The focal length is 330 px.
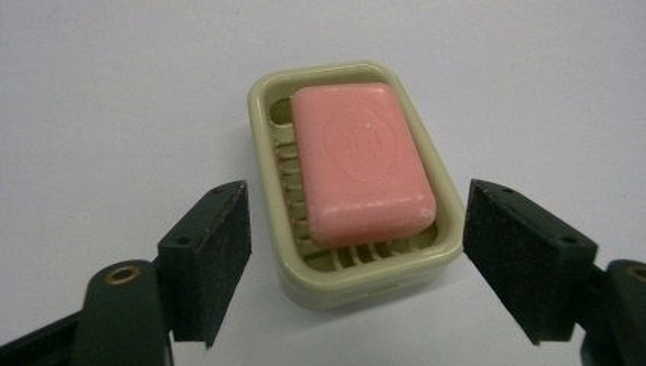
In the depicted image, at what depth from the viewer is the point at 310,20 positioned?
0.26 metres

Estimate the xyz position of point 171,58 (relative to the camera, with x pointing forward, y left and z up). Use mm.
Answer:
(227, 104, 86)

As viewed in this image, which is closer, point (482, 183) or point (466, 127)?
point (482, 183)

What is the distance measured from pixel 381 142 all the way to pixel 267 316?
93 millimetres

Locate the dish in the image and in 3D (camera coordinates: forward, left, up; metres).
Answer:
(358, 287), at (0.130, -0.015, -0.042)

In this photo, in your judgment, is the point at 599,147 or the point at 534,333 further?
the point at 599,147

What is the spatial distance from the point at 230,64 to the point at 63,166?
0.387ft

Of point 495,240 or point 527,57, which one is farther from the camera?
point 527,57

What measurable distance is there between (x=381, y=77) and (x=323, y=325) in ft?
0.44

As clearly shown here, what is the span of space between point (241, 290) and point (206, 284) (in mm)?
89

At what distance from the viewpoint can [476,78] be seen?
23.1 cm

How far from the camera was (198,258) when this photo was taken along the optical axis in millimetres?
67

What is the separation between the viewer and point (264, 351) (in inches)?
5.57

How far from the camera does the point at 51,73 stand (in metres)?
0.21

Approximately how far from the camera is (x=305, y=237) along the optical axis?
5.58 inches

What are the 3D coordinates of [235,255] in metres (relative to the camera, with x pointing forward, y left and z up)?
(0.087, 0.023, -0.019)

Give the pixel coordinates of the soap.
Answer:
[358, 160]

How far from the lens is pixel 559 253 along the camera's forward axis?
0.07 metres

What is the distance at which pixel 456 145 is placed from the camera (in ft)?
0.66
